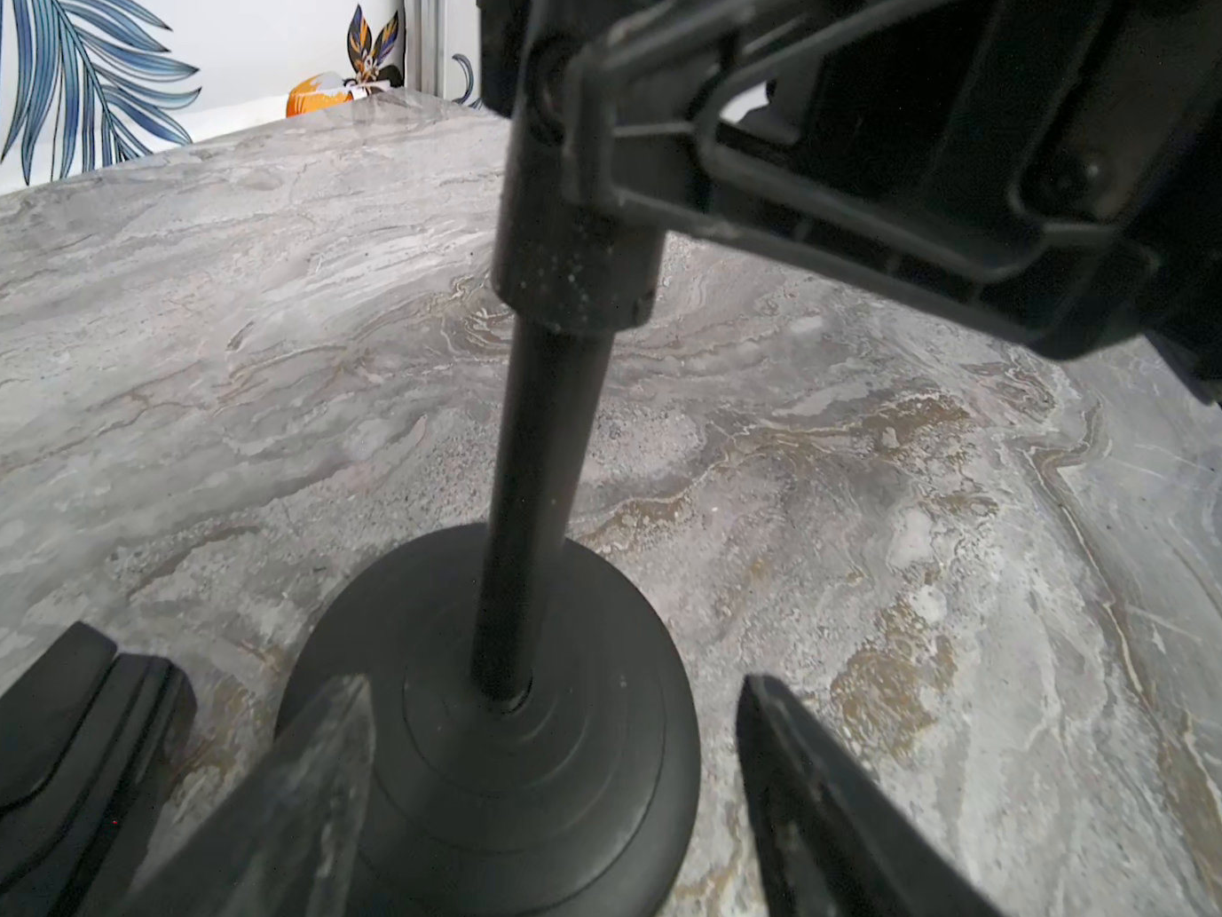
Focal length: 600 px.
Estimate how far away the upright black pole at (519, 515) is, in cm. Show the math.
True size: about 1.4 cm
Endpoints: (489, 510), (566, 524)
Size in the image = sqrt((566 - 489)^2 + (524 - 510)^2) = 78 px
Depth = focal length * true size / size in the image = 600 * 1.4 / 78 = 10.8 cm
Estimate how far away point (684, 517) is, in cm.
23.8
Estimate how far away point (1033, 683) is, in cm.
20.3
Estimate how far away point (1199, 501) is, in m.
0.29
